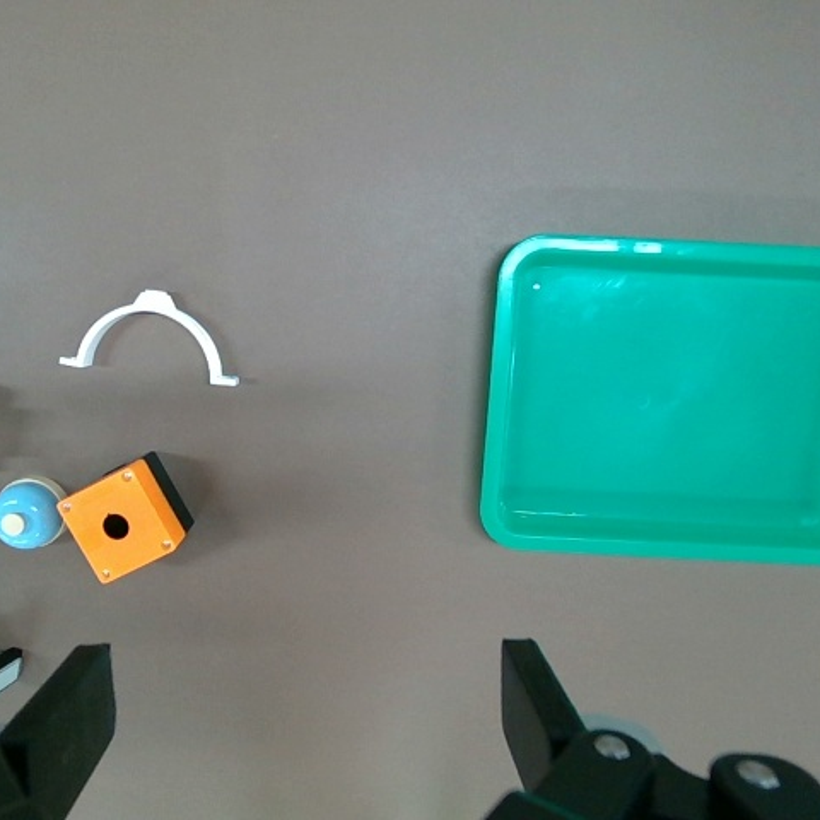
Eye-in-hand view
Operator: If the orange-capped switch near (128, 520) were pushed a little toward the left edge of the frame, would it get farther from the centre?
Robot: Yes
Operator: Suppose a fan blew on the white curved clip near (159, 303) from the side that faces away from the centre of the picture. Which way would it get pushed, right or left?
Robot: Right
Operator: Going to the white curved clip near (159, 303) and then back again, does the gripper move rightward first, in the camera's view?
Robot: No
